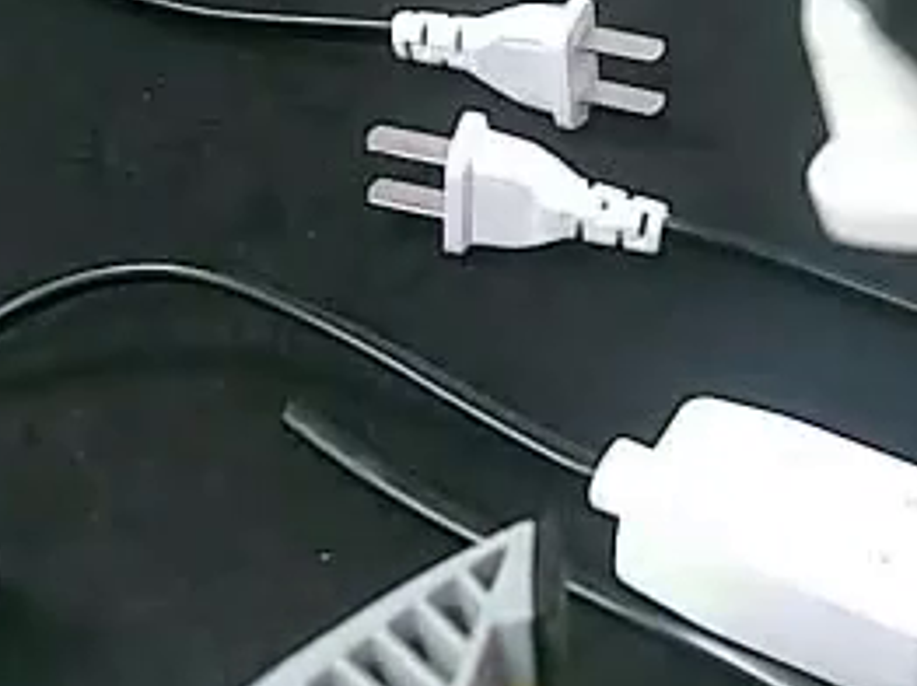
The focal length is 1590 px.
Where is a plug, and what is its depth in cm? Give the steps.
Pixel: (537, 50)
Edges: (525, 5), (533, 106)
Span in pixels = sqrt((533 - 525)^2 + (106 - 5)^2) = 101 px
Actual span ≈ 1.9 cm
Depth = focal length * actual span / span in pixels = 1590 * 1.9 / 101 = 29.9 cm
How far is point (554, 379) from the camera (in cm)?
27.1
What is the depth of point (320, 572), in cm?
24.5
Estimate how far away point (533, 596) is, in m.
0.115
